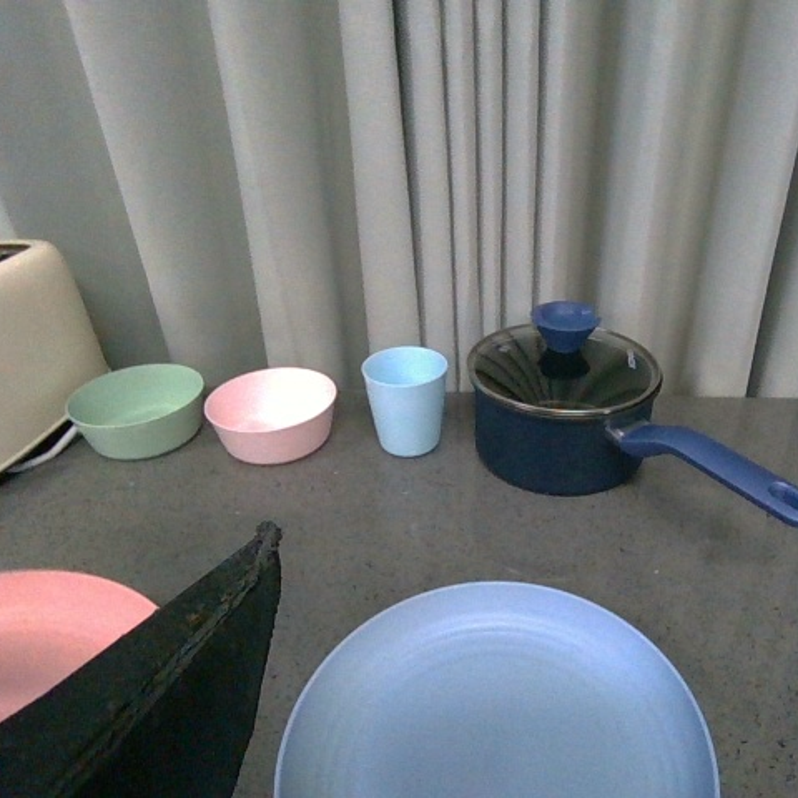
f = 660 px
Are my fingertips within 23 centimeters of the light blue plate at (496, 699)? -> no
